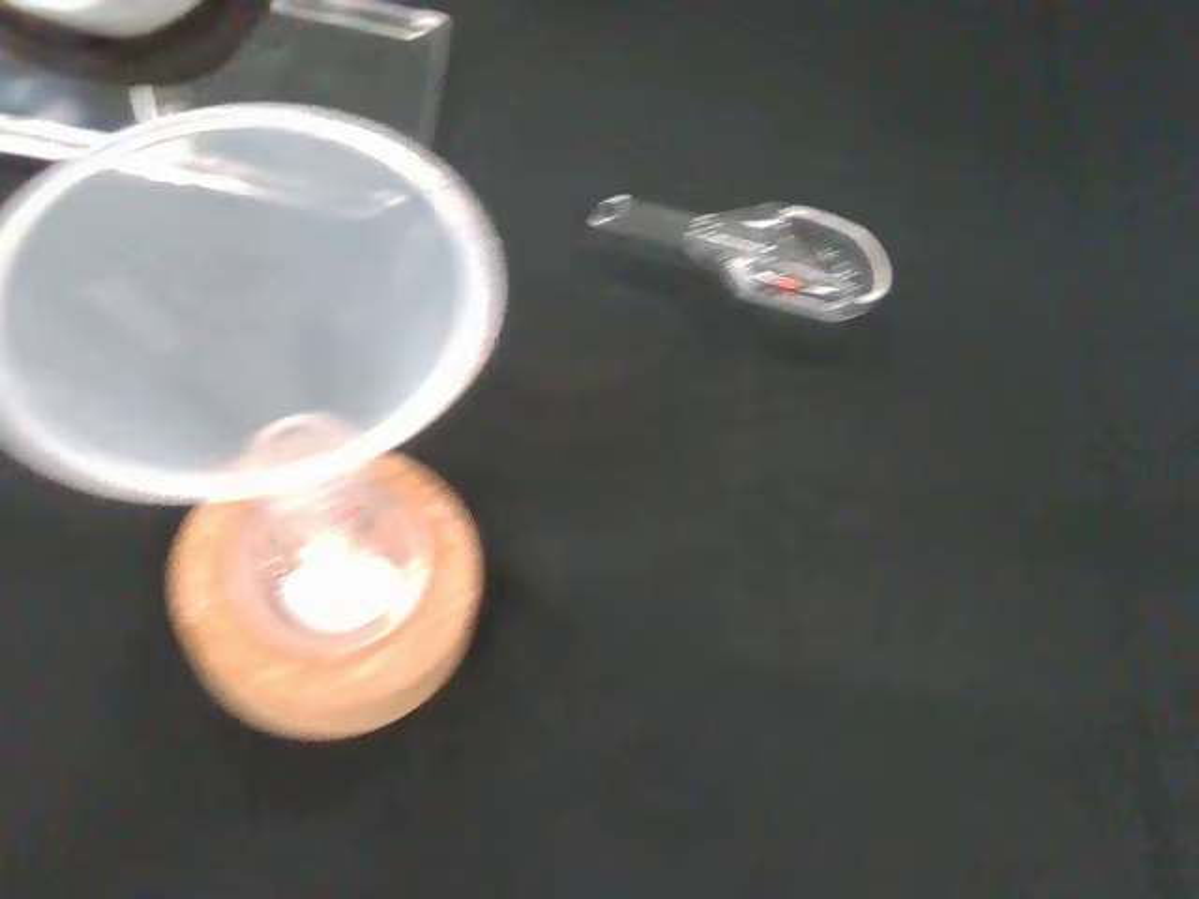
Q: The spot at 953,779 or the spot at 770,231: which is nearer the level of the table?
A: The spot at 953,779.
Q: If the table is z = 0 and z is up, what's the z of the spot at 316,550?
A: ~5.3 centimeters.
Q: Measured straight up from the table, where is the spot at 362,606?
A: ~3.4 centimeters.
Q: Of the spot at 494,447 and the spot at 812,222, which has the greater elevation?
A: The spot at 812,222.
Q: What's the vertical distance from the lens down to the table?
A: ~32.6 centimeters.
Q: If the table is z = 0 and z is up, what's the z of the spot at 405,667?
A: ~2.9 centimeters.
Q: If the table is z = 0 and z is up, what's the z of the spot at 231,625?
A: ~3.2 centimeters.
